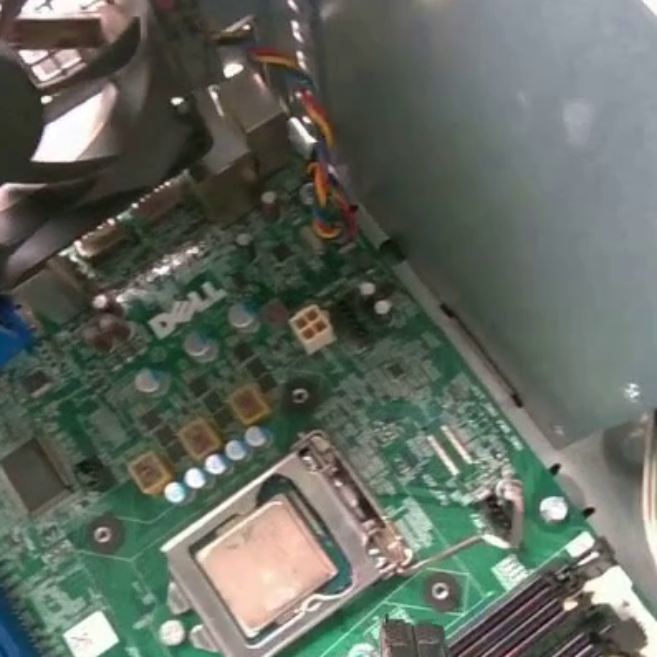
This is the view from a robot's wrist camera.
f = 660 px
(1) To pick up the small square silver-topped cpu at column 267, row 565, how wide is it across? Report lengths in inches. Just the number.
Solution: 1.3
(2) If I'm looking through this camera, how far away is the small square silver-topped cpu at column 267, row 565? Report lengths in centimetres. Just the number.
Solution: 19.4
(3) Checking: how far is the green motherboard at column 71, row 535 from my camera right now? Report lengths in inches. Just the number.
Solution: 8.0
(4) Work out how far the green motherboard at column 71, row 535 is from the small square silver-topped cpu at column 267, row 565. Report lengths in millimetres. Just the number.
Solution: 63
